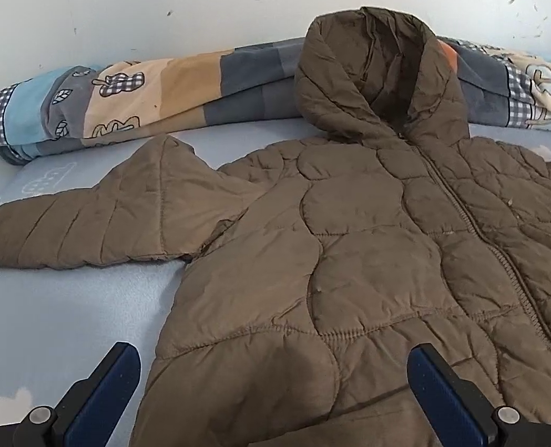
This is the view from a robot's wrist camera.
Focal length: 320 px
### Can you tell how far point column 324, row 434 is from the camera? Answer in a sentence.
The camera is separated from point column 324, row 434 by 12.7 centimeters.

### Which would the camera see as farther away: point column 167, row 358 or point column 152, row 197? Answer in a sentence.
Comparing how far point column 167, row 358 and point column 152, row 197 are from the camera, the farther is point column 152, row 197.

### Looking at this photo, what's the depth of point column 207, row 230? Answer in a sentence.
Looking through the camera, point column 207, row 230 is about 26.9 centimeters away.

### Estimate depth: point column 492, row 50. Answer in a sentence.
The camera sees point column 492, row 50 at a depth of 62.5 centimeters.

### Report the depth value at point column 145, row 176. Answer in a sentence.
In this image, the depth of point column 145, row 176 is roughly 31.5 centimeters.

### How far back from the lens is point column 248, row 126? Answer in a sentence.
Point column 248, row 126 appears at a camera distance of 56.0 centimeters.

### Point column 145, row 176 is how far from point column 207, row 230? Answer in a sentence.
Measured point to point, point column 207, row 230 and point column 145, row 176 are 10.6 centimeters apart.

